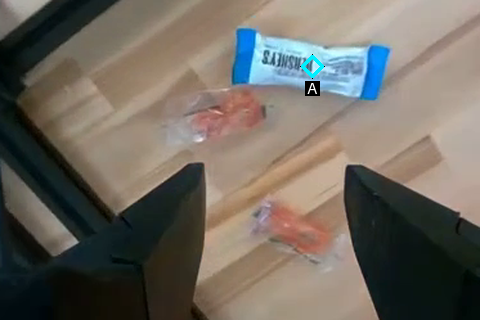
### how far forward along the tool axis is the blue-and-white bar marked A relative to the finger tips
Something like 14.3 cm.

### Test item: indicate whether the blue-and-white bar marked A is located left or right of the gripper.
Easy: right.

